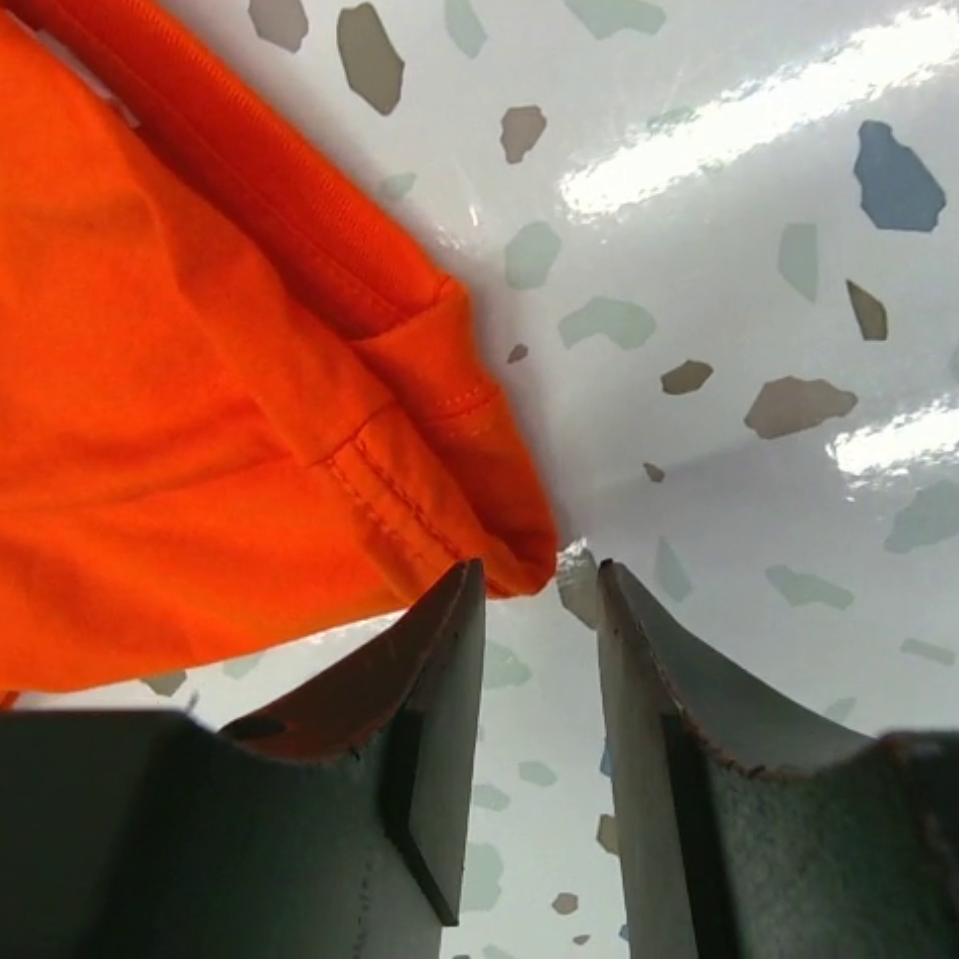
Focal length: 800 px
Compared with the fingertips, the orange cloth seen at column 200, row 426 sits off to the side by 3.0 inches to the left.
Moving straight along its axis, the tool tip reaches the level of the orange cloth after 1.7 inches.
